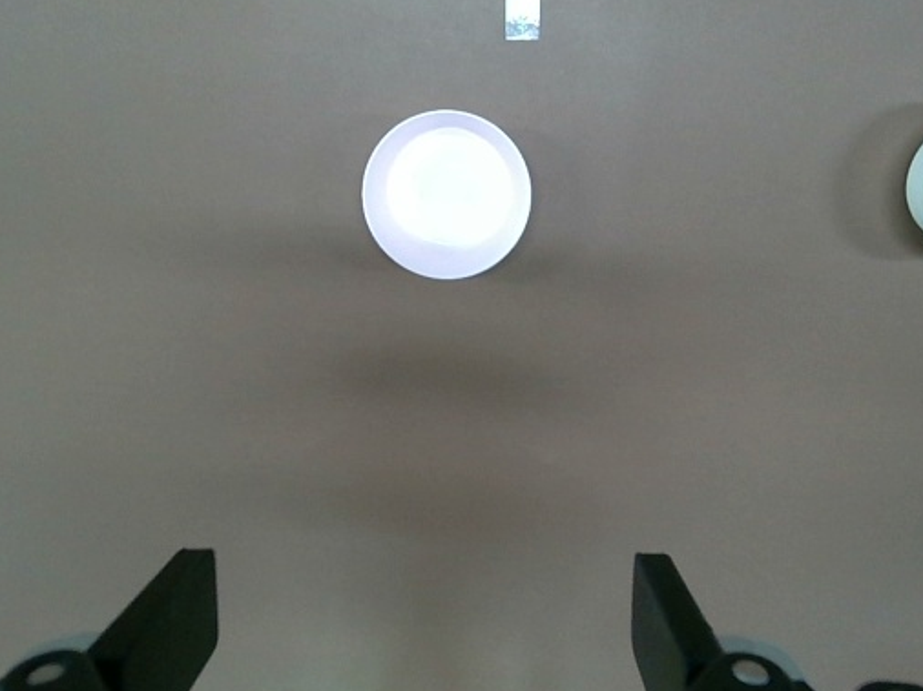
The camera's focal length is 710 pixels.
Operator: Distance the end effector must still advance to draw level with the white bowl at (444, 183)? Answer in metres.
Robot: About 0.379 metres, forward only.
